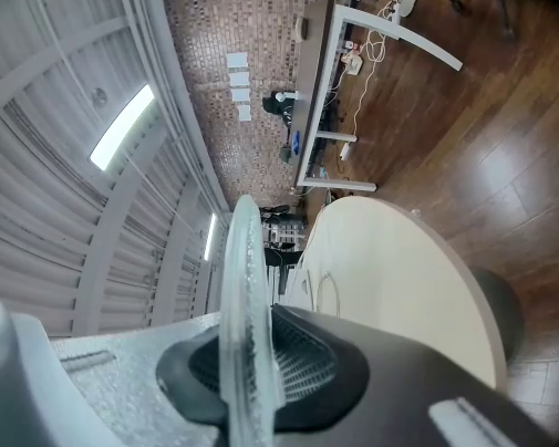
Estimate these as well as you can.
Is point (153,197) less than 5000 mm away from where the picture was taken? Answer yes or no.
Yes.
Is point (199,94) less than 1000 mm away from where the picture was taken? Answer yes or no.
No.
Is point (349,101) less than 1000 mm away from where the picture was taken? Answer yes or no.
No.
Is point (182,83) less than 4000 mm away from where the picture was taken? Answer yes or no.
Yes.
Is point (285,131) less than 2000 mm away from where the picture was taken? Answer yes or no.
No.
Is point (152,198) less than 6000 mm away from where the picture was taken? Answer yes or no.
Yes.
